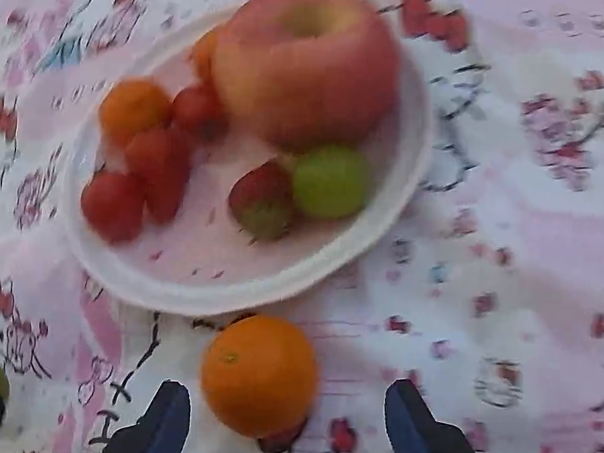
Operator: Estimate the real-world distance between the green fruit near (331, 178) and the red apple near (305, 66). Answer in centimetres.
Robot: Around 5 cm
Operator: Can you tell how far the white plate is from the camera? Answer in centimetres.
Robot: Around 19 cm
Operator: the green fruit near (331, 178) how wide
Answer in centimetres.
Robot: Around 3 cm
